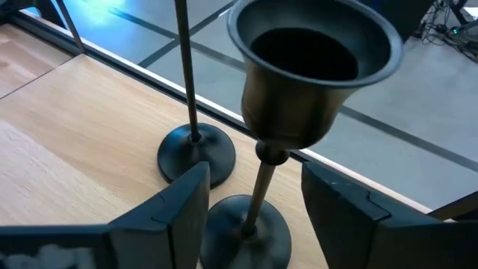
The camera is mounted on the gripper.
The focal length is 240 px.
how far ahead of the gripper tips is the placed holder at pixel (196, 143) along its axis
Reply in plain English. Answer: Roughly 0.091 m ahead of the tips.
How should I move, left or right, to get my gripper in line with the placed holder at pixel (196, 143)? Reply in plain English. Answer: The answer is left.
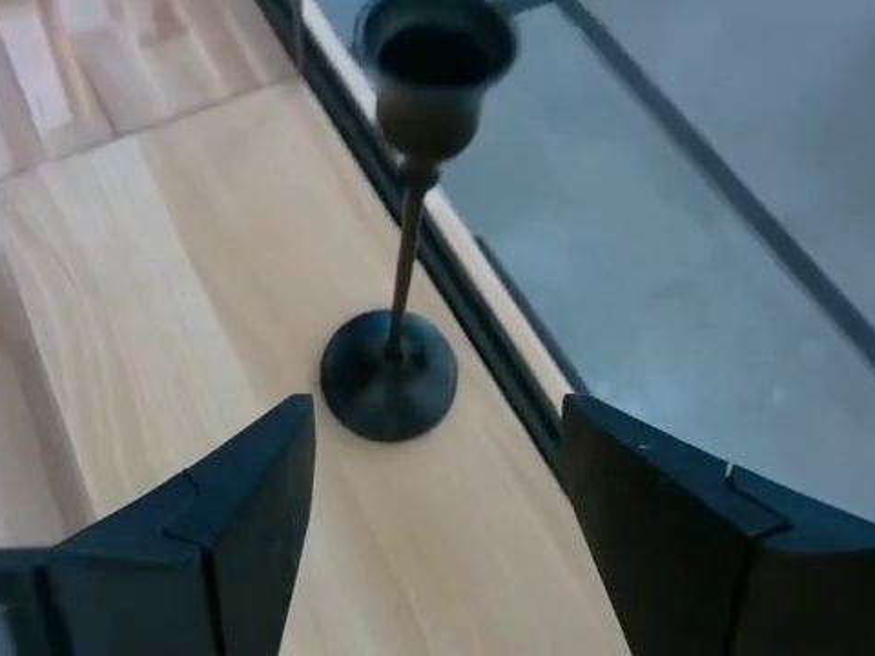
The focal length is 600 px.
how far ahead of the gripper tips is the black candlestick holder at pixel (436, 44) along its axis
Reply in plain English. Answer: Roughly 0.041 m ahead of the tips.
